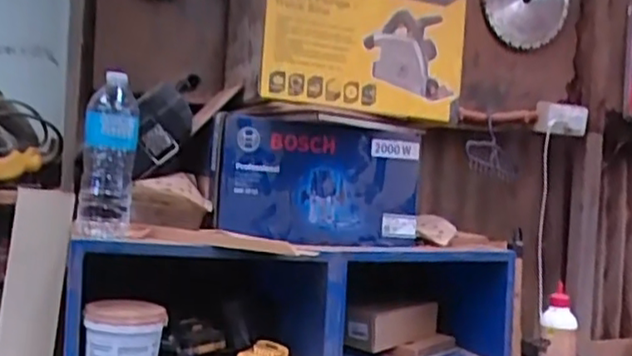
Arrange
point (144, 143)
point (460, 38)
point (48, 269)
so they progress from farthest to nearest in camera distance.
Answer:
point (460, 38) > point (144, 143) > point (48, 269)

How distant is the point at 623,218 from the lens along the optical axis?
1795 mm

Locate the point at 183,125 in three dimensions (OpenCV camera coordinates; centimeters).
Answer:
(-23.4, -9.3, 117.6)

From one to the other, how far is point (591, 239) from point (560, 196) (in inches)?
7.56

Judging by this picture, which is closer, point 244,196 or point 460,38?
point 244,196

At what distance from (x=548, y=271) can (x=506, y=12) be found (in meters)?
0.701

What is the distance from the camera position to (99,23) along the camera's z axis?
132.8 cm

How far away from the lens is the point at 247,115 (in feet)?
3.823

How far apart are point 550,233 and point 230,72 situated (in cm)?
93.4

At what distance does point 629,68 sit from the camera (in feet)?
5.309

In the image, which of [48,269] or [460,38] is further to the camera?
[460,38]

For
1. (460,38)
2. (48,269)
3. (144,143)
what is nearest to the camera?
(48,269)

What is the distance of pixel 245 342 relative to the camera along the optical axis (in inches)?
48.37

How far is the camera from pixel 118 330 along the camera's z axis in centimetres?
97.2

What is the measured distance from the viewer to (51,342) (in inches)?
41.86

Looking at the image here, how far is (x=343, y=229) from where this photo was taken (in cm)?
119.6

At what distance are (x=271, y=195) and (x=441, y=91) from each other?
1.221ft

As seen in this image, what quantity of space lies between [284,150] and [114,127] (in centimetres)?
28.7

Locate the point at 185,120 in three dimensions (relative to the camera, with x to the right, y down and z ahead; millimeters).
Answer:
(-230, -102, 1182)

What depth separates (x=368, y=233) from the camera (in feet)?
3.981

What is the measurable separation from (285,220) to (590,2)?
946 mm

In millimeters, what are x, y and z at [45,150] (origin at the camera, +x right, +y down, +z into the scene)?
(-484, -50, 1194)

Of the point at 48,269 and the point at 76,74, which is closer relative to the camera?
the point at 48,269
